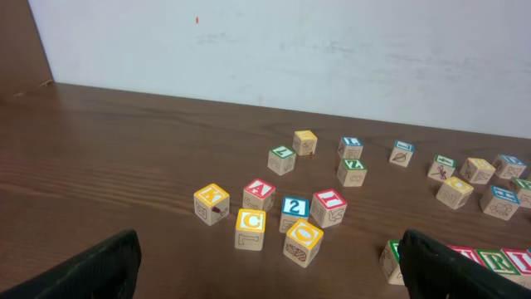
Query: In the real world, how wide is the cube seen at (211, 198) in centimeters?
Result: about 4.3 centimeters
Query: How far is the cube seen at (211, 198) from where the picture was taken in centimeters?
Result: about 30.4 centimeters
